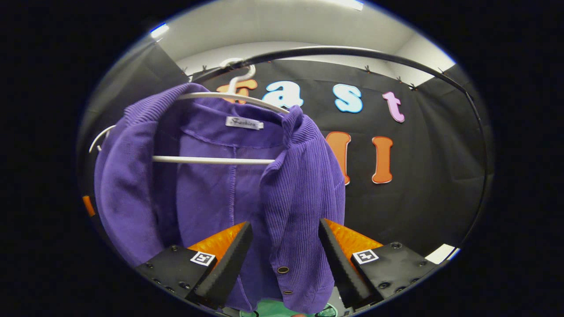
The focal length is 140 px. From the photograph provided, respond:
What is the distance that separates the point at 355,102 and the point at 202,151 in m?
0.955

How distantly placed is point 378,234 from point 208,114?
1136 mm

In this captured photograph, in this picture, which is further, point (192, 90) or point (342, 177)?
point (342, 177)

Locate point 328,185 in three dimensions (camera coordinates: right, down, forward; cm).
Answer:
(6.9, 4.0, 20.3)

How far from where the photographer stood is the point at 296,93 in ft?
2.606

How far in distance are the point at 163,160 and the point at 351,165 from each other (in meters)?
0.817

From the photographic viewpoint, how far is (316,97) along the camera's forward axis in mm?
788

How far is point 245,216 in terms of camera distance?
188mm

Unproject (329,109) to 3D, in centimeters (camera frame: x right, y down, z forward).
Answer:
(28.3, -36.2, 77.5)

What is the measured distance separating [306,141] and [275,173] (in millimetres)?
78

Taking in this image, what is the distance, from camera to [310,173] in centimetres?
19.9

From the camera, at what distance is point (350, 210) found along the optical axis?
0.720 m

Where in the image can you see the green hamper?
(273,308)

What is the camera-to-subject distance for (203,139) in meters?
0.166

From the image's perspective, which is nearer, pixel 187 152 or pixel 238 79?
pixel 187 152

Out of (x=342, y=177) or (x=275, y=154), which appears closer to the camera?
(x=275, y=154)

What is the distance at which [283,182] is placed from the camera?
18.3 centimetres

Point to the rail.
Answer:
(352, 53)

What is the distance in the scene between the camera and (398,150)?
2.420 feet

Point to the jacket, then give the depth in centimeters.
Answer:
(211, 194), 17.0 centimeters
